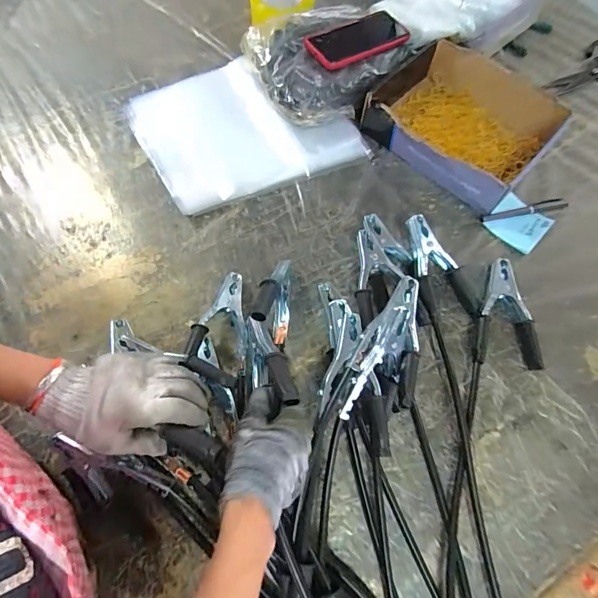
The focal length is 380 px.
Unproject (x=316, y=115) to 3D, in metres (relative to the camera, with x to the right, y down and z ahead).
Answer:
(0.026, -0.284, 0.580)

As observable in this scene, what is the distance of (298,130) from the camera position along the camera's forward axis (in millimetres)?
607

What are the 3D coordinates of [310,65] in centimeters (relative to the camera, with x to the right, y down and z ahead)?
(1.6, -36.3, 58.1)

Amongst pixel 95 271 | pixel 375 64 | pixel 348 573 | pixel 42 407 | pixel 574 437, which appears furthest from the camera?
pixel 375 64

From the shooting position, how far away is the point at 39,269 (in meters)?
0.534

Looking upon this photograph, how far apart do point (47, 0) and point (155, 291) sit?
715mm

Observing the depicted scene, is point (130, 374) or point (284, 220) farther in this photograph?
point (284, 220)

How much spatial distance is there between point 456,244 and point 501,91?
269mm

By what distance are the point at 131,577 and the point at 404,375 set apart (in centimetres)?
36.0

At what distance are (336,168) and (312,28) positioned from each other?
235 millimetres

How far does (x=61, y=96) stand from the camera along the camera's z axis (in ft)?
2.140

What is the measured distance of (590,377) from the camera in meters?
0.491

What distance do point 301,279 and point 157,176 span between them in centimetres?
28.6

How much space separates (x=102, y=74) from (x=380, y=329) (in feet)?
2.252

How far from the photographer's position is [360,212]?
56.8 centimetres

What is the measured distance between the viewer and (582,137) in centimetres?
62.0

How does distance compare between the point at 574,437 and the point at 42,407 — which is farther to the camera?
the point at 574,437

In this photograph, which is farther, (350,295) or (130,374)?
(350,295)

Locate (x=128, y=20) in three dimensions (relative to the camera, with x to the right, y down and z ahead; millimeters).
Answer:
(-338, -554, 730)

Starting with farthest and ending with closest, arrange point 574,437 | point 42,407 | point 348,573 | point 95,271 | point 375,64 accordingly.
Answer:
point 375,64 > point 95,271 > point 574,437 > point 348,573 > point 42,407

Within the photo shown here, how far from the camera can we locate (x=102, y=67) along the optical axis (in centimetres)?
68.9

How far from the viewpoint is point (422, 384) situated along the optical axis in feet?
1.581

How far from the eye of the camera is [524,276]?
1.762ft
